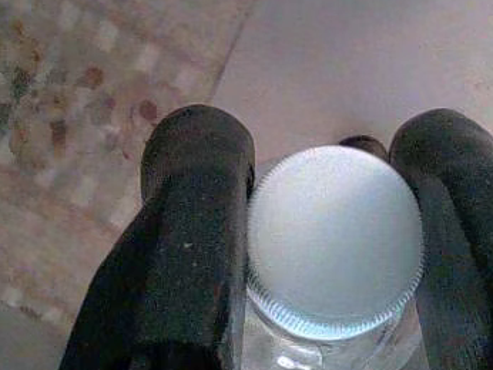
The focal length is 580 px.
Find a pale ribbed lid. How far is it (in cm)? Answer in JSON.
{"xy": [335, 242], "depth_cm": 8.2}
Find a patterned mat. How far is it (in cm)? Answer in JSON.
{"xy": [40, 50], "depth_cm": 66.3}
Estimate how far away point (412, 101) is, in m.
0.63
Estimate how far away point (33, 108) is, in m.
0.67
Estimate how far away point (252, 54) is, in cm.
64.0
